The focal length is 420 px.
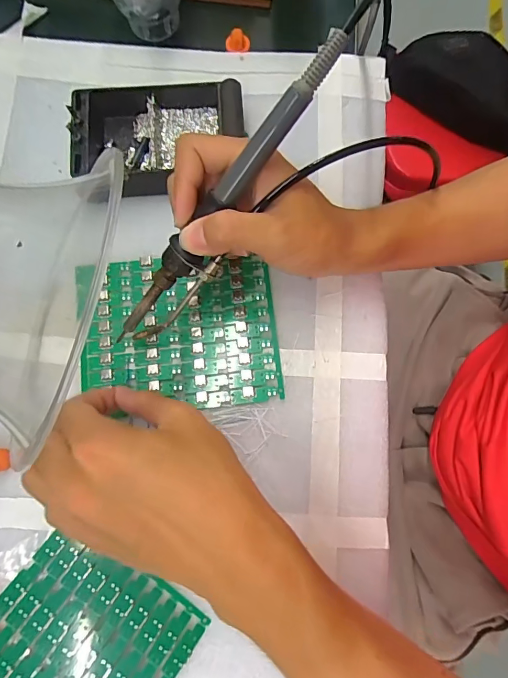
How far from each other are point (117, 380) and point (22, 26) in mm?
318

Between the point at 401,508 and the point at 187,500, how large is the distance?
35.7cm

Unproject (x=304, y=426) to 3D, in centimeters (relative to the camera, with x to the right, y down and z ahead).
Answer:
(3.5, 6.1, 29.0)

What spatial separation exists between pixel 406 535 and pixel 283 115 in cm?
43.6

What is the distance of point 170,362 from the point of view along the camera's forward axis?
298mm

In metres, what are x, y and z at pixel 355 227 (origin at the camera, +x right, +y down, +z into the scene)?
(0.063, -0.070, 0.259)

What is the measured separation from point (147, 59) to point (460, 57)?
1.808 feet

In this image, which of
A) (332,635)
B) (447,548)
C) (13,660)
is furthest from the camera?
(447,548)

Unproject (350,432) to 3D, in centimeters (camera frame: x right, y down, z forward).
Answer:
(6.7, 6.5, 29.1)

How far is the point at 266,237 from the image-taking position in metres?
0.23

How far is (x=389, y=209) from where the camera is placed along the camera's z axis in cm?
28.5

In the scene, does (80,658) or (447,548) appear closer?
(80,658)

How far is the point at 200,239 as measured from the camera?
0.23 meters

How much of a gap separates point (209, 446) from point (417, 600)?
1.189 ft

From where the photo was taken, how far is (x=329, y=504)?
0.28 metres

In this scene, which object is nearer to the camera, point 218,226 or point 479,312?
point 218,226

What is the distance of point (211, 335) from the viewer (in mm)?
302

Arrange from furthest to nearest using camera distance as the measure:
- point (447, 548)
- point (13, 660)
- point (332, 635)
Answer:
point (447, 548) > point (13, 660) > point (332, 635)

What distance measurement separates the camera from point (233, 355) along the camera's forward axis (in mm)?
297

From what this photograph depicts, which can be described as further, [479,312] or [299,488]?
[479,312]

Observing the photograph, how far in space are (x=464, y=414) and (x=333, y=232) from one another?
0.27m

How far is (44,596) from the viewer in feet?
0.84

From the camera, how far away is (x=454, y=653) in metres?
0.43
